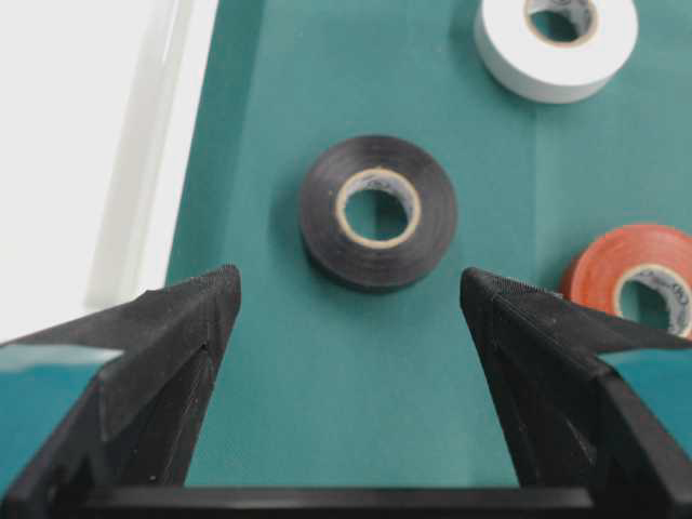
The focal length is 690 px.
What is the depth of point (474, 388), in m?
0.298
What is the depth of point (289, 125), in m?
0.326
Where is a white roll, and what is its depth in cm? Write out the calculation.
Pixel: (546, 70)
Edge pixels: (479, 51), (630, 51)
Size in the image = 630 − 479 = 151 px
Actual size ≈ 7.2 cm
Depth = focal length × actual size / size in the image = 690 × 7.2 / 151 = 32.9 cm
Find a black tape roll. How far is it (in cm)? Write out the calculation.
Pixel: (390, 164)
Edge pixels: (301, 213), (456, 213)
Size in the image = 456 − 301 = 155 px
Actual size ≈ 6.8 cm
Depth = focal length × actual size / size in the image = 690 × 6.8 / 155 = 30.3 cm
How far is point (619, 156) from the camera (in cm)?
33.4
